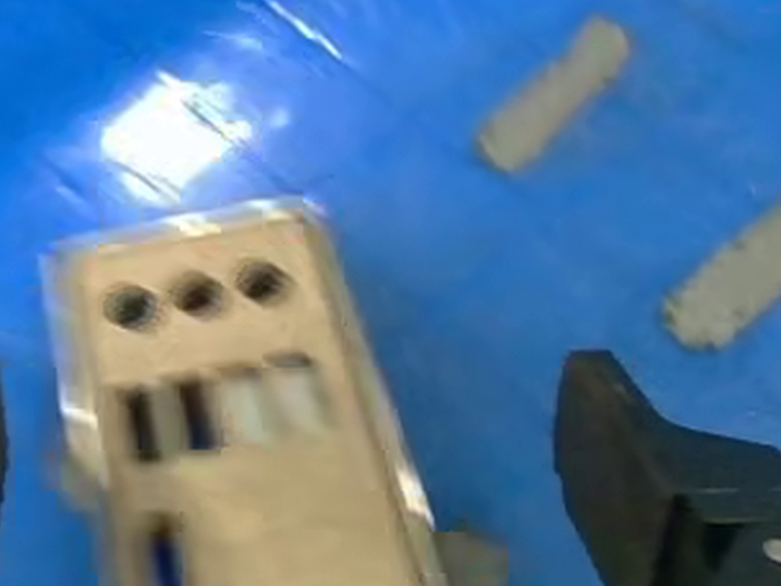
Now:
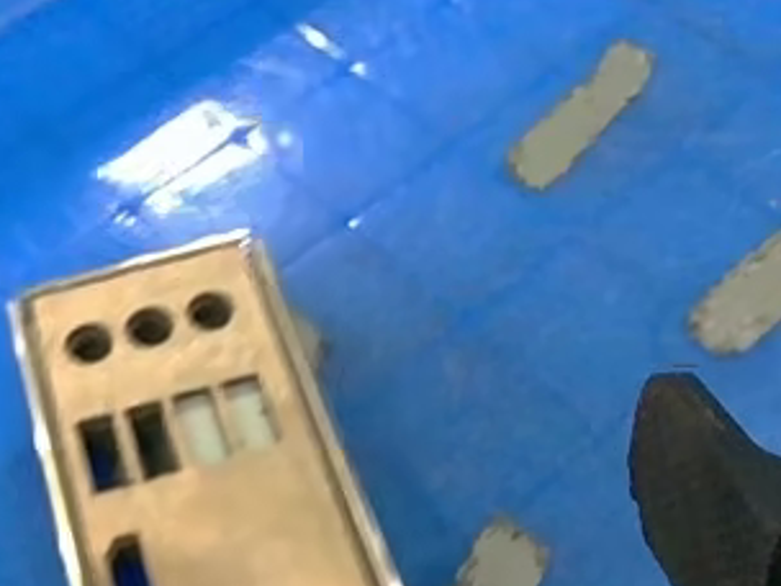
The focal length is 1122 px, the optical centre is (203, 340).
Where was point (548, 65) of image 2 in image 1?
[523, 44]
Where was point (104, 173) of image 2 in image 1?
[55, 150]
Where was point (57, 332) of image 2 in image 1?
moved
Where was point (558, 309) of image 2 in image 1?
[527, 298]
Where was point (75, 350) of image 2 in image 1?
moved
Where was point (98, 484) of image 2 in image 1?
moved
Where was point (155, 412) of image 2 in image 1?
moved
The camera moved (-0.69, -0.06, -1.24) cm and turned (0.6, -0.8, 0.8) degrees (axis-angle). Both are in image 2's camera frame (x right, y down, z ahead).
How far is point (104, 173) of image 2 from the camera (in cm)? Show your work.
Match in image 1: (55, 150)
Lens distortion: small
Without the rotation = (55, 150) rotated by (-0.6, 0.8, -0.8) degrees = (69, 164)
Parallax in x = 69 − 104 = -35 px
Pixels from centre = 69 − 203 = -134 px
Depth = (focal length × move right − pixels from centre × move ahead) / parallax = (1122 × (-0.69) − (-134) × (-1.24)) / (-35) = (-774.18 − 166.16) / (-35) = -940.34 / (-35) = 26.9 cm
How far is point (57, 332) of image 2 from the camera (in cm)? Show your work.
Match in image 1: it moved, so can't triangulate
Depth ≈ 22.3 cm
